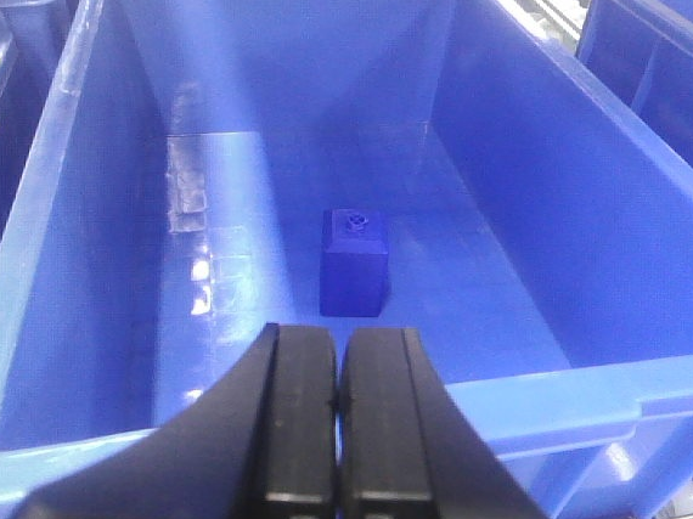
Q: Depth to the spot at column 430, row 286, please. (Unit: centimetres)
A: 48.7 centimetres.
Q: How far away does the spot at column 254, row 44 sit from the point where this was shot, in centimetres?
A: 56.7 centimetres.
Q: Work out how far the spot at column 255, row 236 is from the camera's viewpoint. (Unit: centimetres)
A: 51.5 centimetres.
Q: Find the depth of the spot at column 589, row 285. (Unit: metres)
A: 0.408 metres.
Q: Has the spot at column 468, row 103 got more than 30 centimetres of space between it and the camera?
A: Yes.
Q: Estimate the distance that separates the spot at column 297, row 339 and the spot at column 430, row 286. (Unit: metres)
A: 0.377 metres.
